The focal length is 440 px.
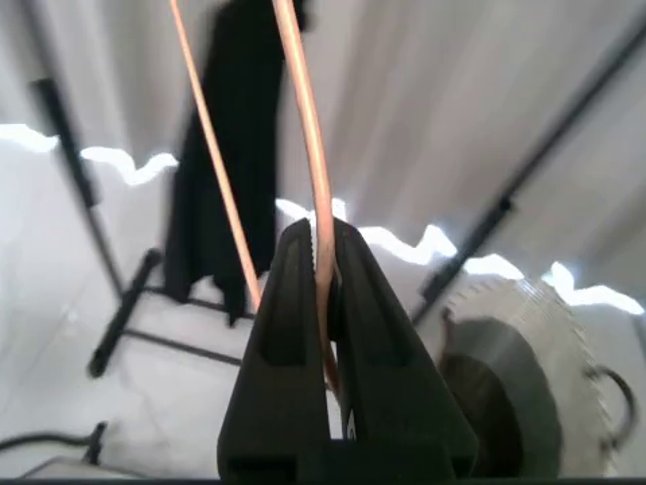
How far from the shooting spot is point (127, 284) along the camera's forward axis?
125.0 cm

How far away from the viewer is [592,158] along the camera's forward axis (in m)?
1.15

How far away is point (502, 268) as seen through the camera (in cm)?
150.5

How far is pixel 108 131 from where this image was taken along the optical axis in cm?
139.0

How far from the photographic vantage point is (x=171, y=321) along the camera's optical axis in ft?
4.01

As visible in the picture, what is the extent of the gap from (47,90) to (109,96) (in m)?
0.71

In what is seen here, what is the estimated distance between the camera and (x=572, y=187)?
4.036 feet

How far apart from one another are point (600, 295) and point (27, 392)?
177.3 centimetres

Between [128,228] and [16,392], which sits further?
[128,228]

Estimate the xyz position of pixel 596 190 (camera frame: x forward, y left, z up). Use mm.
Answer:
(1222, -725, 138)

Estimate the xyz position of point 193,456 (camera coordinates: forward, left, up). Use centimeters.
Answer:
(103.9, 32.2, -52.8)

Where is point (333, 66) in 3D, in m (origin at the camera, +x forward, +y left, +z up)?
(1.067, -0.022, 0.428)

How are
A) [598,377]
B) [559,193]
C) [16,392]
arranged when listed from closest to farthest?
1. [598,377]
2. [16,392]
3. [559,193]

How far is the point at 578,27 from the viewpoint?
2.986 feet

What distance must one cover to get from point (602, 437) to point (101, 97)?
1.49m

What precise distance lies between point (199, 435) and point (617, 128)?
1247 millimetres

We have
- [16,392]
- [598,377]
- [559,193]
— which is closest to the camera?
[598,377]

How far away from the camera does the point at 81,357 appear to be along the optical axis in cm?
110.8

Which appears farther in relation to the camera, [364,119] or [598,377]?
[364,119]

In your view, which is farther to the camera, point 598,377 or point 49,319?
point 49,319

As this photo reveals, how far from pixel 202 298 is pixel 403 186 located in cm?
68.9

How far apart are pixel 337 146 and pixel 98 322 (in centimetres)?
85.0

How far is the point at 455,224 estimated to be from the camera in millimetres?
1429
